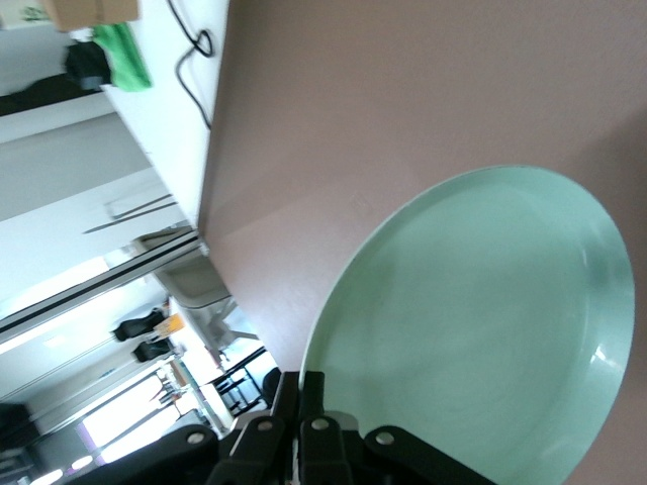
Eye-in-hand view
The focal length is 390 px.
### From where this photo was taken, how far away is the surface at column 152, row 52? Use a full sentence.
The camera depth at the surface at column 152, row 52 is 65.1cm.

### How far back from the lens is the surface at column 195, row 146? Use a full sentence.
The depth of the surface at column 195, row 146 is 71.2cm.

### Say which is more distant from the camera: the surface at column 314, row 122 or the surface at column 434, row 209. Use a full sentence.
Checking the surface at column 314, row 122 against the surface at column 434, row 209, the farther from the camera turns out to be the surface at column 314, row 122.

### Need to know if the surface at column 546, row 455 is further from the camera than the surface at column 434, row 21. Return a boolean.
false

